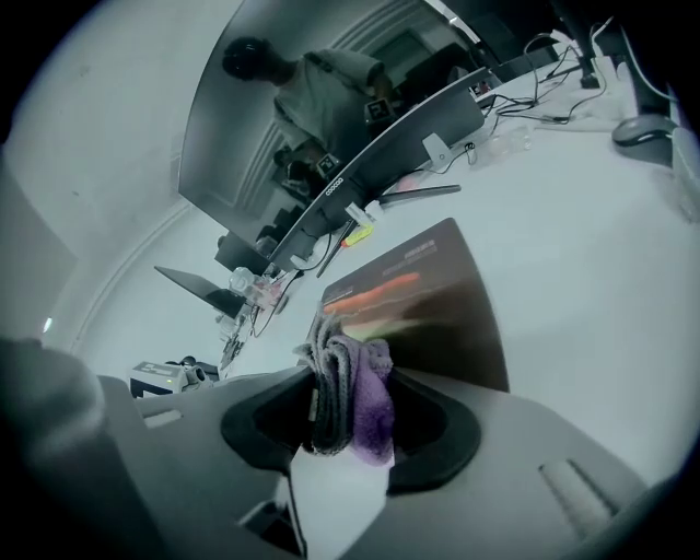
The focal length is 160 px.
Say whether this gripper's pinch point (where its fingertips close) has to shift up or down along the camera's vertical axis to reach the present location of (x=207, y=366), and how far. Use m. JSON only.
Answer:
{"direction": "down", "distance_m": 0.893}

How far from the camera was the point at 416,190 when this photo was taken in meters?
0.24

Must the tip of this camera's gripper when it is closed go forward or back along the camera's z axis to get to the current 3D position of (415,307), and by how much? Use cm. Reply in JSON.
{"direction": "forward", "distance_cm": 2.8}

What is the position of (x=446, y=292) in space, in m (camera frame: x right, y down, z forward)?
(0.076, 0.008, 0.119)

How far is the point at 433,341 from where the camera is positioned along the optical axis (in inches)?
4.13

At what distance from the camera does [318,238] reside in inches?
18.11

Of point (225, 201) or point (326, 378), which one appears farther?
point (225, 201)

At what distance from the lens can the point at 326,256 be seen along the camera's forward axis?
43.0cm

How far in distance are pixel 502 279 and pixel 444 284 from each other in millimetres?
44

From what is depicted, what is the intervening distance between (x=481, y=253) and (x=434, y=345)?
0.273 ft

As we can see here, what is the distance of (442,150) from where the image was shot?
9.90 inches

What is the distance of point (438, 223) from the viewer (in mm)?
173

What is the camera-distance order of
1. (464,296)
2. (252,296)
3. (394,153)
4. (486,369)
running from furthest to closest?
(252,296), (394,153), (464,296), (486,369)

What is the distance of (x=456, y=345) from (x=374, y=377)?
5.6 centimetres

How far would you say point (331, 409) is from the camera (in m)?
0.09

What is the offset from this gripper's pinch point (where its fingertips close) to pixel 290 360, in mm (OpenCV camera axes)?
(-93, 78, 148)

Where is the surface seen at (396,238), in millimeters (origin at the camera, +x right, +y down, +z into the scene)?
(66, -62, 226)

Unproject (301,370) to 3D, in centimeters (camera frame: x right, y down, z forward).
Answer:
(-3.0, 5.3, 9.2)

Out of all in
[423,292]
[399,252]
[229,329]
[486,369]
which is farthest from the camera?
[229,329]

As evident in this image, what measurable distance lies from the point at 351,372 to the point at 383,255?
16.8cm

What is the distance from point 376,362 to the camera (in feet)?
0.33

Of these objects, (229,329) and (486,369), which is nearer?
(486,369)

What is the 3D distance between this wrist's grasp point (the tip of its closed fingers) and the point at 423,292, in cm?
8.9

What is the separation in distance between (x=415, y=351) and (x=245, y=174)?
16.29 inches

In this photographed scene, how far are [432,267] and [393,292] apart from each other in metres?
0.05

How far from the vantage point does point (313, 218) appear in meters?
0.37

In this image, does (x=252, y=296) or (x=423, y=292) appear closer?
(x=423, y=292)
